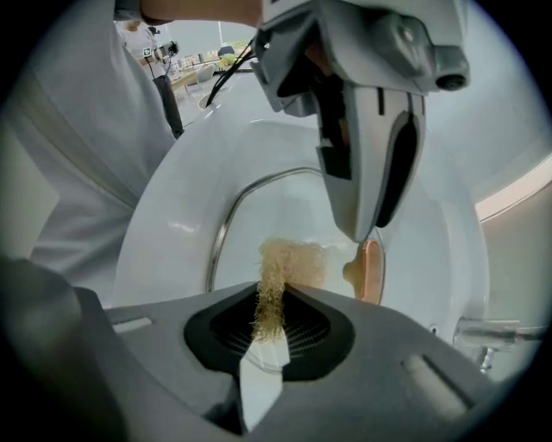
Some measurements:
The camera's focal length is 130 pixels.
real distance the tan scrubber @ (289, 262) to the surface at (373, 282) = 0.09 m
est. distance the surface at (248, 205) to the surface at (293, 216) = 0.07 m
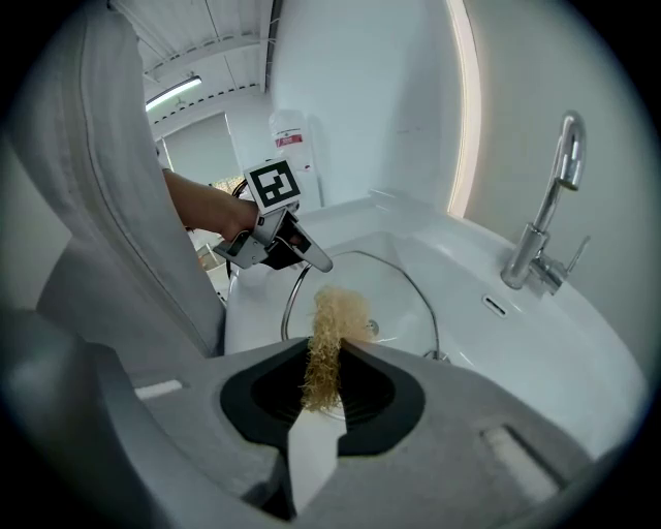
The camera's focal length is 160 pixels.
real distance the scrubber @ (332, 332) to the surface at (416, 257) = 0.31 m
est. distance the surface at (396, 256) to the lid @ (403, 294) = 0.10 m
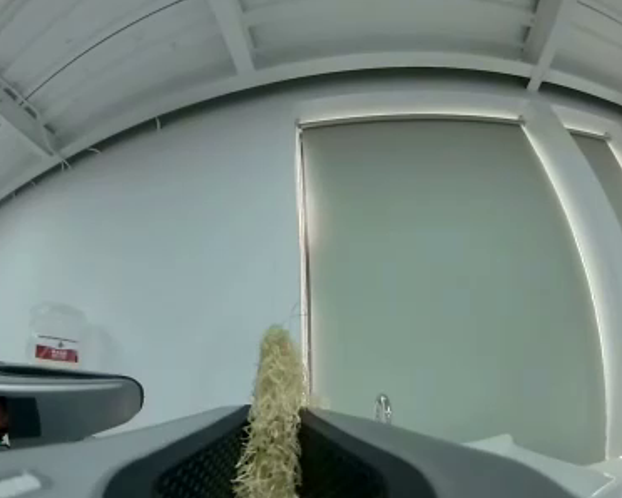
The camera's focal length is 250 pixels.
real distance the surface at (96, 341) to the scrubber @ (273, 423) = 1.38 m
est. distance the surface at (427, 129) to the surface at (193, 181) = 1.39 m
